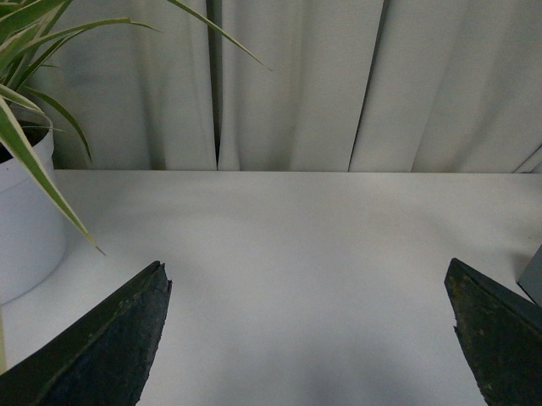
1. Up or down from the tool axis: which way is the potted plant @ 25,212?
Down.
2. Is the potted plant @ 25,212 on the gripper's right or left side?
Left.
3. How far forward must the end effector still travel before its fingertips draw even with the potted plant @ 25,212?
16.5cm.
